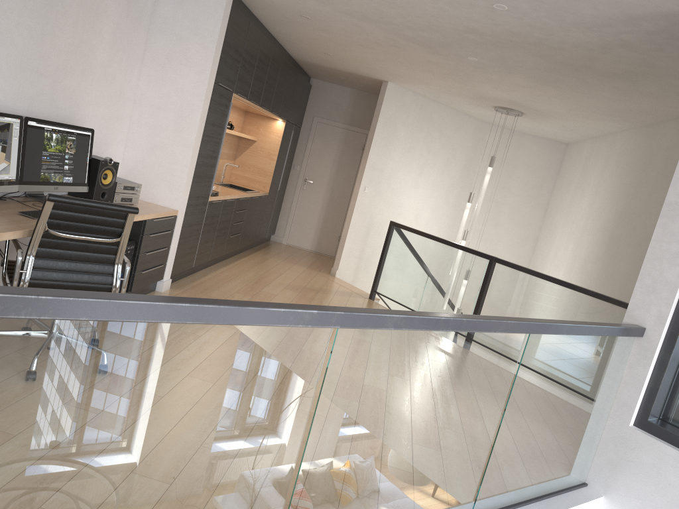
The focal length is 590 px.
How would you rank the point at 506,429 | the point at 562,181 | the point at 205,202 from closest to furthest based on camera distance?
the point at 506,429
the point at 205,202
the point at 562,181

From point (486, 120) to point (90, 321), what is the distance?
8.38m

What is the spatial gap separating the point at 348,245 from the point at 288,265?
2.85 ft

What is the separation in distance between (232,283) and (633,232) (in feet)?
13.3

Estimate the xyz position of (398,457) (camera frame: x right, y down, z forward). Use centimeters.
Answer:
(20, 71, 204)

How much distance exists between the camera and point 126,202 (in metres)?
4.71

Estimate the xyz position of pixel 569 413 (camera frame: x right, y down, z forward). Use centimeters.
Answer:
(108, 75, 276)

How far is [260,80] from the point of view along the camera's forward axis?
651cm

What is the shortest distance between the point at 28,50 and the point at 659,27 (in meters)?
3.72

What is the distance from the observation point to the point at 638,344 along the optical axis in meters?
3.00

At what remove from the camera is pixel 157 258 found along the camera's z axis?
496 cm

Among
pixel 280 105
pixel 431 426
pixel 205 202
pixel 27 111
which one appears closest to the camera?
pixel 431 426

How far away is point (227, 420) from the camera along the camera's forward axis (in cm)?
154

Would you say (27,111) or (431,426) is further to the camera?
(27,111)

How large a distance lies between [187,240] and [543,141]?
6019mm

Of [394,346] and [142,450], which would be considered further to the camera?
[394,346]

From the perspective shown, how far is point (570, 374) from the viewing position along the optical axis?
2.66 m

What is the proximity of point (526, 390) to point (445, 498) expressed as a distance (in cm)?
56

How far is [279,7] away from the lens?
526cm

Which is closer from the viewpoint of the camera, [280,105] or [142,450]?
[142,450]

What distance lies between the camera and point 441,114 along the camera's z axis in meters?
8.47

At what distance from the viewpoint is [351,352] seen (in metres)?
1.75

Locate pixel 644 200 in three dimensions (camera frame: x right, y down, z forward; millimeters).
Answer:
(2939, -521, 5673)
